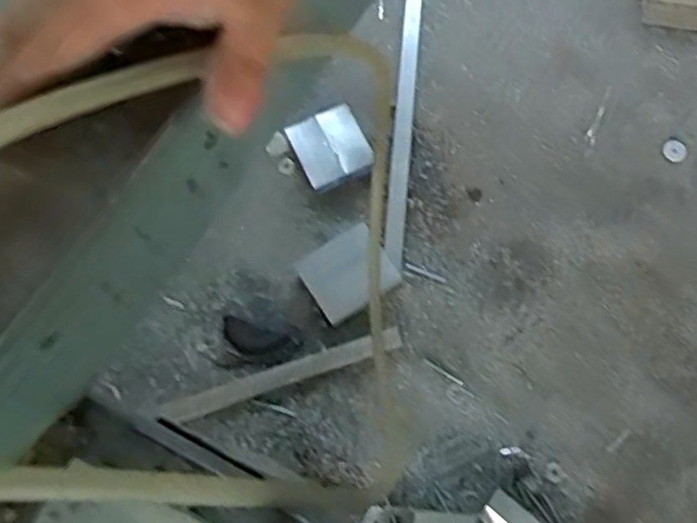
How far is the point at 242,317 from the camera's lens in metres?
0.729

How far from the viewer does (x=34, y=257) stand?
28.5 cm

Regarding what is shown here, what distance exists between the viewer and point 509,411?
658 millimetres

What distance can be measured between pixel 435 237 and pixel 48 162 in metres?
0.484

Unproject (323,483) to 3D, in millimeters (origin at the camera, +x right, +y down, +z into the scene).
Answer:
(-18, 223, 671)

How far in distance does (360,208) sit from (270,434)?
26.4 cm

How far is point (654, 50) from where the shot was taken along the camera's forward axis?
2.480ft

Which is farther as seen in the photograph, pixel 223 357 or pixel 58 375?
pixel 223 357

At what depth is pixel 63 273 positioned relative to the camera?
0.289 m

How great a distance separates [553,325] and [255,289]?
33.3 cm

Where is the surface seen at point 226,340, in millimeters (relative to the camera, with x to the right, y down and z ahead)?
(-121, 82, 719)

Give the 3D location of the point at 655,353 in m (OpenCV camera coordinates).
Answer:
(0.338, 0.103, 0.649)

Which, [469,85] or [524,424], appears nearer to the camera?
[524,424]

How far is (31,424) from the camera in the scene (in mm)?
322

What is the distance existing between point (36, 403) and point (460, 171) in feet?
1.768

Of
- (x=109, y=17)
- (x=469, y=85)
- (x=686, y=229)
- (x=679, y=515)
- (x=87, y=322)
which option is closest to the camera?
(x=109, y=17)

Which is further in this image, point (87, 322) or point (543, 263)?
point (543, 263)

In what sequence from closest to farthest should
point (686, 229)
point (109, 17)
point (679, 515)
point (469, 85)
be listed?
1. point (109, 17)
2. point (679, 515)
3. point (686, 229)
4. point (469, 85)

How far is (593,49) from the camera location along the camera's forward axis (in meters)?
0.768

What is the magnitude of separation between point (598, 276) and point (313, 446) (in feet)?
1.180

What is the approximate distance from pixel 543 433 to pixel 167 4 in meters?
0.541

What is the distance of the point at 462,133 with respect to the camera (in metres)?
0.766

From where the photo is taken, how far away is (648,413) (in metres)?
0.631
